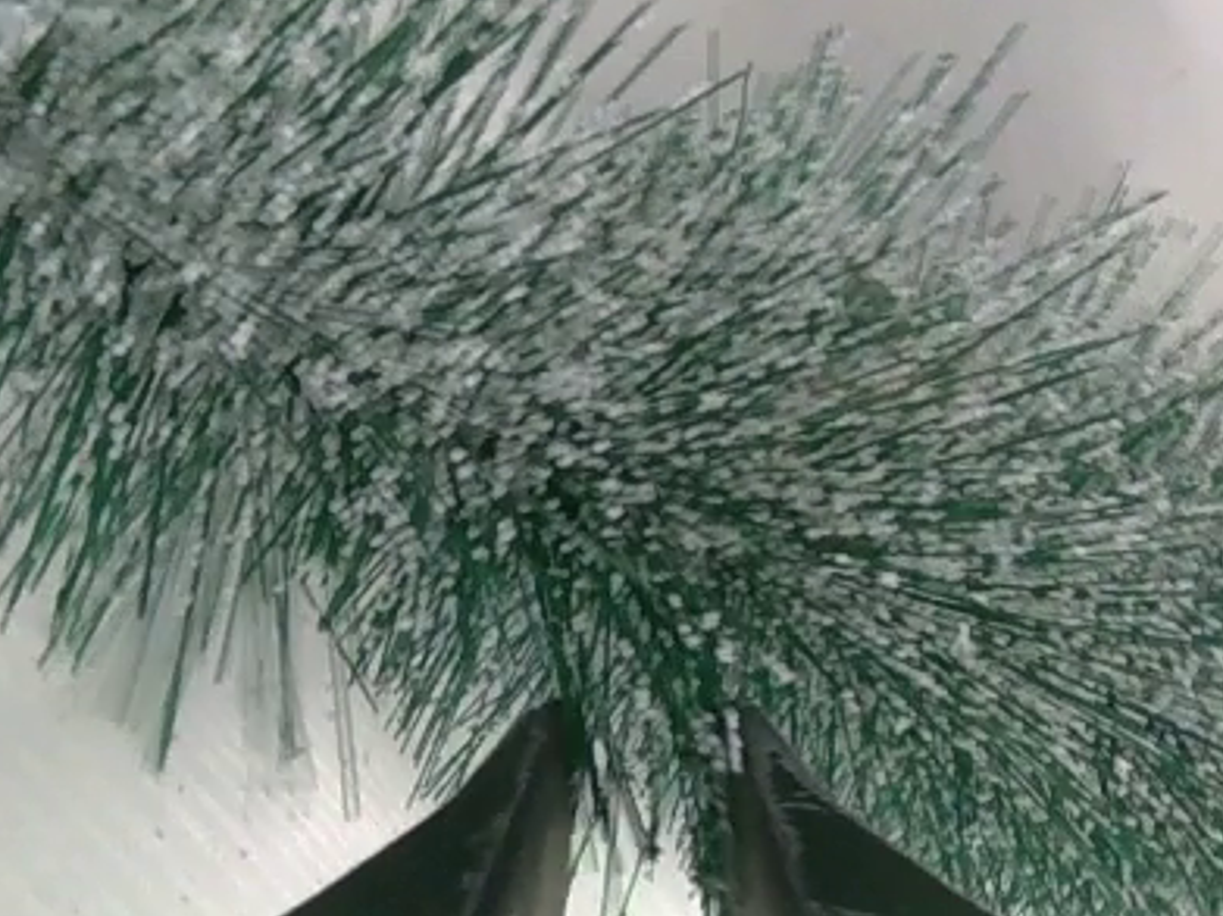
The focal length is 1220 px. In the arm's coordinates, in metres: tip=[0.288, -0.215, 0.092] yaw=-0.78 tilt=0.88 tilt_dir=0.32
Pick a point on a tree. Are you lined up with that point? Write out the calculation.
Tree: pixel (295, 282)
Spot straight below the gripper: (425, 615)
Offset right in the picture ≈ -0.029 m
Offset up in the picture ≈ 0.054 m
Picture right, in the arm's axes = (cos(yaw), sin(yaw)) = (cos(-0.78), sin(-0.78)) = (0.711, -0.703)
Picture up, in the arm's axes = (-sin(yaw), cos(yaw)) = (0.703, 0.711)
Move = offset right × picture right + offset up × picture up = -0.029 × (0.711, -0.703) + 0.054 × (0.703, 0.711) = (0.017, 0.059) m
Goal = tip + move = (0.288, -0.215) + (0.017, 0.059) = (0.305, -0.156) m
Distance to move = √(0.017² + 0.059²) = 0.061 m
Lined up (within 0.02 m)? 0.061 ≥ 0.02, so no
